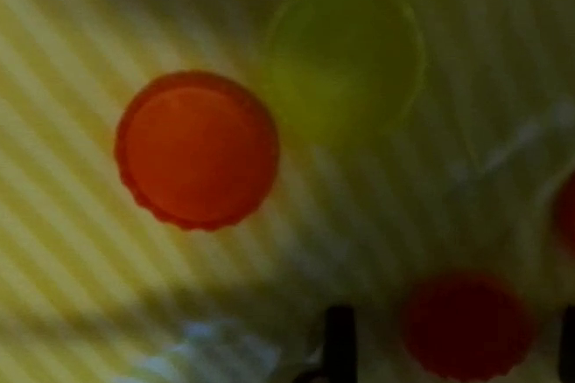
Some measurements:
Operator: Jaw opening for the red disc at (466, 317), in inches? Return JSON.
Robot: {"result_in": 1.3}
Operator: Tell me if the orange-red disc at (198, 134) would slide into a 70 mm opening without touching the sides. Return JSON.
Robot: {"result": true}
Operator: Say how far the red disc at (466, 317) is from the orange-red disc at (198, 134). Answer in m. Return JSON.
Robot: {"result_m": 0.076}
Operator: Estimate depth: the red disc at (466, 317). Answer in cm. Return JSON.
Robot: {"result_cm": 15.7}
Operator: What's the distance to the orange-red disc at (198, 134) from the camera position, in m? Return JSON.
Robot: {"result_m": 0.128}
